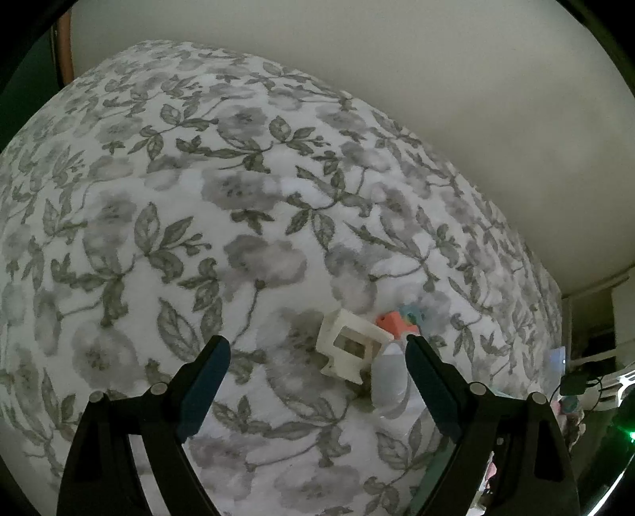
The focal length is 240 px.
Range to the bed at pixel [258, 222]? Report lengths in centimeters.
20.7 cm

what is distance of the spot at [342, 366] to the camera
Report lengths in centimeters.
16.7 cm

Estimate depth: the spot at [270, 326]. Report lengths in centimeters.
18.4 cm

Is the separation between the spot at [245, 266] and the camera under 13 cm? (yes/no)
no

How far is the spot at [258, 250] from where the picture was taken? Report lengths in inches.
7.9 in

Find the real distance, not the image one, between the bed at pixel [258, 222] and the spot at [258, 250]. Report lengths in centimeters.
2.6 cm

